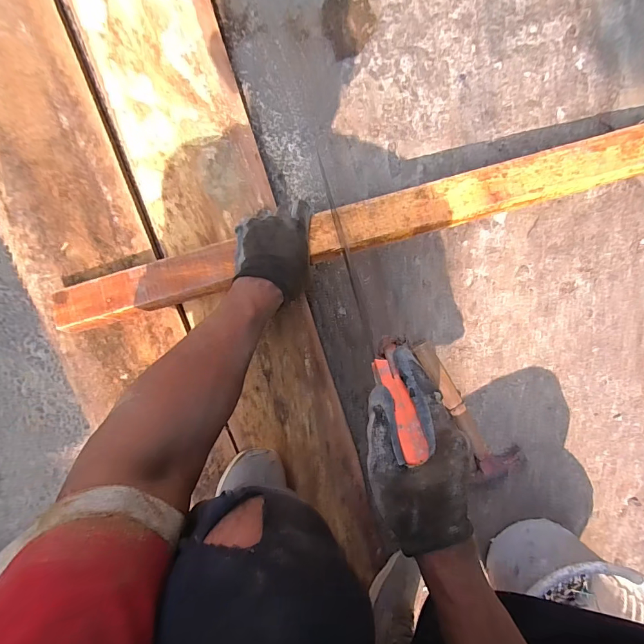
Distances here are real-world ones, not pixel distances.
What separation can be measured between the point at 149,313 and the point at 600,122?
698mm

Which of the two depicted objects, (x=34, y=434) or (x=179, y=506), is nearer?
(x=179, y=506)

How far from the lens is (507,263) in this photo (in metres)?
0.573

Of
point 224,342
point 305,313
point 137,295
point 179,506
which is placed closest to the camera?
point 179,506

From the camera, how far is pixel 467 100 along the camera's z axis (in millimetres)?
564

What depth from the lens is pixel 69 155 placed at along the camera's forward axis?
0.556 metres

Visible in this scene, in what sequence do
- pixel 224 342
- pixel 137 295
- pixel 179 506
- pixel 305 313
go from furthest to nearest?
1. pixel 305 313
2. pixel 137 295
3. pixel 224 342
4. pixel 179 506

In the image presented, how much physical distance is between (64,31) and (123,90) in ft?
0.315

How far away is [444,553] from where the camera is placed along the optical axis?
0.253m

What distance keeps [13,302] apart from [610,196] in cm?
88.3

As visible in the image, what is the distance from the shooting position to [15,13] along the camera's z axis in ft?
1.789

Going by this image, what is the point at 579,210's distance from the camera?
0.552 m

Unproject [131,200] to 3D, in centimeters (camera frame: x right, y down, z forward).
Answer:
(-25.6, -15.9, 55.6)

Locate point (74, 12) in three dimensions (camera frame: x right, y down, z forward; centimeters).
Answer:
(-31.2, -38.8, 55.4)

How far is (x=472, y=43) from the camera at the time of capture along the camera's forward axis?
559 mm

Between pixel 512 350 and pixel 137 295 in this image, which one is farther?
pixel 512 350

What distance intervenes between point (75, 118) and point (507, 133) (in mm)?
594

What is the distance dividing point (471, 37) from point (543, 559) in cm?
75.5

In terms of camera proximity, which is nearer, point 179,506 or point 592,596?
point 179,506

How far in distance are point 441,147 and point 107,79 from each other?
18.05 inches

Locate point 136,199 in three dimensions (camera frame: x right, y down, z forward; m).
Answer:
(-0.250, -0.161, 0.556)

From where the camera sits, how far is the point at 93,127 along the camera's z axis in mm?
553

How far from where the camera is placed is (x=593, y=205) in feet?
1.798
